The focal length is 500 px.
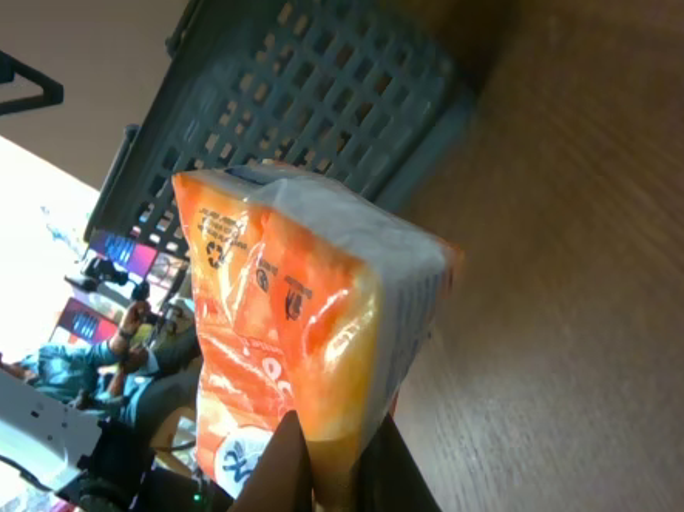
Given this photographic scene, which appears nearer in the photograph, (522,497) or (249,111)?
(522,497)

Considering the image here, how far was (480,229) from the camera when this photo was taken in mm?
400

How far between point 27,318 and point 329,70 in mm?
2858

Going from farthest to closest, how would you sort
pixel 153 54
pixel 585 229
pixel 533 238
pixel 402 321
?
pixel 153 54 → pixel 533 238 → pixel 585 229 → pixel 402 321

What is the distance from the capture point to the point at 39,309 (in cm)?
269.7

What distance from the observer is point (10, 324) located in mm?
2703

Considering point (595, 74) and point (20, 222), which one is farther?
point (20, 222)

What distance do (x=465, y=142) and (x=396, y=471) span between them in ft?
1.561

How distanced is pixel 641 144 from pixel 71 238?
276.5 cm

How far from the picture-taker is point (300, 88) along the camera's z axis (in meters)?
0.490

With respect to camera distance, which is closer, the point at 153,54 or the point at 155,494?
the point at 155,494

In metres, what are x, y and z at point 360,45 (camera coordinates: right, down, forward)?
(0.018, -0.200, 0.473)

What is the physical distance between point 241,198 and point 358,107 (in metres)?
0.432

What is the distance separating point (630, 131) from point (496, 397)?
0.182 m

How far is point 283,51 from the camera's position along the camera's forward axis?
47.0 cm

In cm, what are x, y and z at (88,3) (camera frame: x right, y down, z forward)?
(-43.0, -42.9, 83.5)

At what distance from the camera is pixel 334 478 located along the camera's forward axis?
77 mm

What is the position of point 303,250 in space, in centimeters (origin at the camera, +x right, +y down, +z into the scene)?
(-0.6, -0.1, 8.2)

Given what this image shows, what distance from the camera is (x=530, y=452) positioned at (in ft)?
0.821

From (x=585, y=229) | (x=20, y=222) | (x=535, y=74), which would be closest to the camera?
(x=585, y=229)

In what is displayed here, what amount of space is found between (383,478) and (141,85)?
980 mm

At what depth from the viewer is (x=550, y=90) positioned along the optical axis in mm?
417

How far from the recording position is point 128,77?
89.6 centimetres
